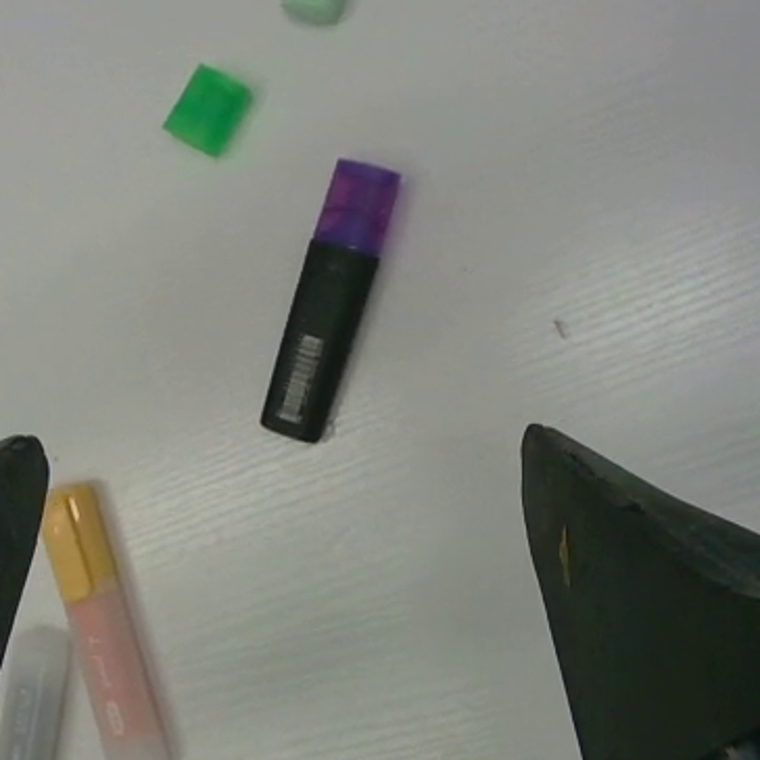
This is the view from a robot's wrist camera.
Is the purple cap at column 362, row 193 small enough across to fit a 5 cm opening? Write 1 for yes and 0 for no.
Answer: 1
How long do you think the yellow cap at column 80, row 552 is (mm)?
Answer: Looks like 42 mm.
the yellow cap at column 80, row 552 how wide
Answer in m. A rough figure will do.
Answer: That'd be about 0.02 m.
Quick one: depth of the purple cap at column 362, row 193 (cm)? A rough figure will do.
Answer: The purple cap at column 362, row 193 sits about 30 cm away.
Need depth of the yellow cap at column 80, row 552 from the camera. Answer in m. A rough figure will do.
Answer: About 0.32 m.
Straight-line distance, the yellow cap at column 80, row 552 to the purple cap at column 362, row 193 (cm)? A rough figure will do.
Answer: It's about 17 cm.
